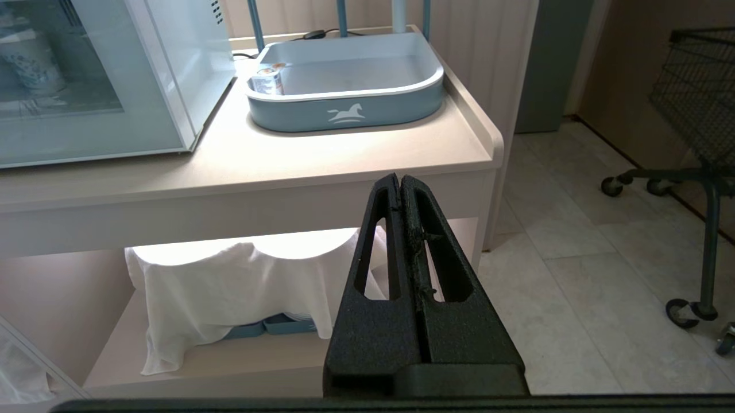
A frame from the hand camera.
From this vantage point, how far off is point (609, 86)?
2.12m
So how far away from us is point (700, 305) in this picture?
1.23m
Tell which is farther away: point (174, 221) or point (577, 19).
point (577, 19)
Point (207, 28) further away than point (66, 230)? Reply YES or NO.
YES
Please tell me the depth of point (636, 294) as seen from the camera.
1.38m
